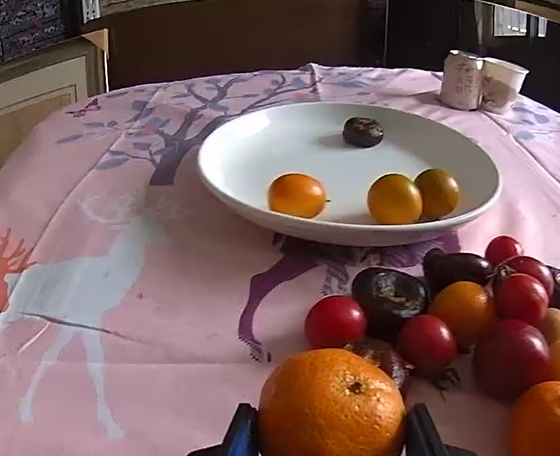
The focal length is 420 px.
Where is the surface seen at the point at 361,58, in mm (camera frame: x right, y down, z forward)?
(250, -574, 1294)

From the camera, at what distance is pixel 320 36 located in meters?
1.249

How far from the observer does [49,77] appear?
1.102m

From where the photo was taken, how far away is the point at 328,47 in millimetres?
1267

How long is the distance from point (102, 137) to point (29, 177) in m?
0.119

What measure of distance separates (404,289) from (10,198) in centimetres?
38.6

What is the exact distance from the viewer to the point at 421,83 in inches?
27.82

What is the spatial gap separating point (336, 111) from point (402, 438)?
40.2 cm

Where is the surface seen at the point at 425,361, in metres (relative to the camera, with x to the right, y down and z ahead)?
(0.070, 0.062, 0.183)

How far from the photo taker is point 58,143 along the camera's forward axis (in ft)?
1.624

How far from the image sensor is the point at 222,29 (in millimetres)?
1205

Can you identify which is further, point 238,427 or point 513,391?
point 513,391

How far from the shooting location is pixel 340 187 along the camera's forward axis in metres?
0.354

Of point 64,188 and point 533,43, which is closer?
point 64,188

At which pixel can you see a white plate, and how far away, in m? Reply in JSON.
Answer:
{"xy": [229, 151], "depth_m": 0.379}

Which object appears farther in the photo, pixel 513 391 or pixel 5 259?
pixel 5 259

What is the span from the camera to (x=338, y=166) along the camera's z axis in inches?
15.20

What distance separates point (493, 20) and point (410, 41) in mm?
329
